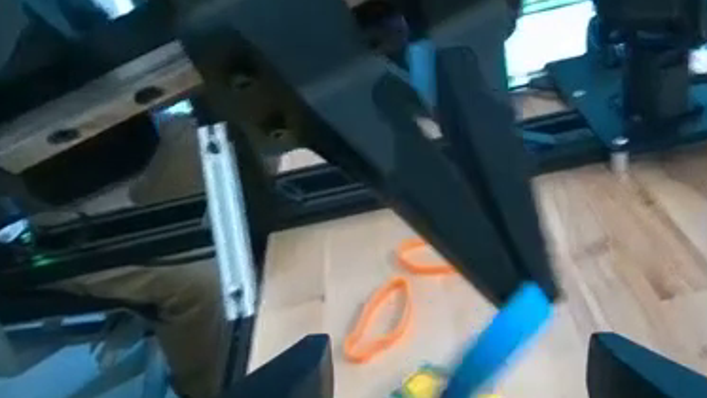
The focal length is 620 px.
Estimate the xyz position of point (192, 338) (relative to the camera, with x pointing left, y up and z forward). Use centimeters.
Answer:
(29.3, -25.7, 114.2)

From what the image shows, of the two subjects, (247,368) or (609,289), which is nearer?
(609,289)

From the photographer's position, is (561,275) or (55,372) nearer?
(561,275)

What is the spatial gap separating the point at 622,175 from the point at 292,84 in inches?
17.58

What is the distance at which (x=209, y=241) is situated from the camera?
0.552m

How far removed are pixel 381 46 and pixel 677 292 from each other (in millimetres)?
314

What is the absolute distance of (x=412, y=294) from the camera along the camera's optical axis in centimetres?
43.4

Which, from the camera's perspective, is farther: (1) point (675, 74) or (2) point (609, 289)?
(1) point (675, 74)

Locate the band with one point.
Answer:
[482,364]

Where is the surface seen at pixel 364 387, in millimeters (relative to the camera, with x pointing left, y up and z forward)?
(-8, -117, 372)

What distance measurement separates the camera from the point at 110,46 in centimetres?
13.8

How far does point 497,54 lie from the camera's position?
0.119 metres

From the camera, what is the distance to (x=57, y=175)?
0.157m

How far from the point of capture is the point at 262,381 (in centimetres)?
8.3

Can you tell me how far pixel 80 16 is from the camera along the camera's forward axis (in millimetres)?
141

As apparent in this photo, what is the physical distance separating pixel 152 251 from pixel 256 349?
0.182 metres

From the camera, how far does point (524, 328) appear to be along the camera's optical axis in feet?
0.325

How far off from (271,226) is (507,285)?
0.451 metres
